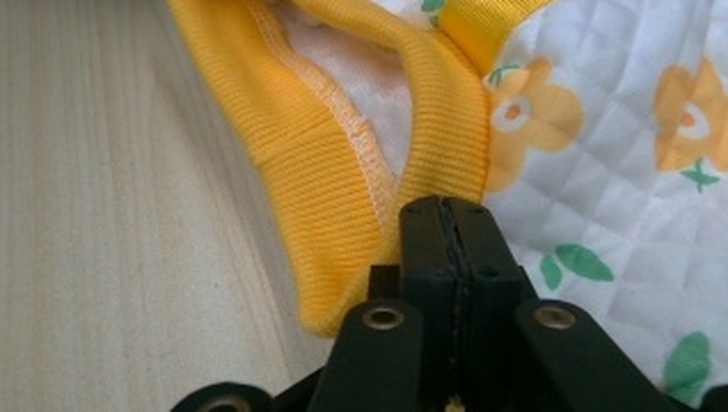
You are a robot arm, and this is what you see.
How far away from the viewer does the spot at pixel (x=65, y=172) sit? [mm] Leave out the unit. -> 150
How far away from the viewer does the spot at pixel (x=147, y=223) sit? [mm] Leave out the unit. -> 138
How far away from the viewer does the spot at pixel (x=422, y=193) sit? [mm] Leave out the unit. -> 93
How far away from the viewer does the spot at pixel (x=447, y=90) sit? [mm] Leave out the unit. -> 91
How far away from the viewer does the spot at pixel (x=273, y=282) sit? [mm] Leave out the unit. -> 126
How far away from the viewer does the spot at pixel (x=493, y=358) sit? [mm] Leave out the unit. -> 72
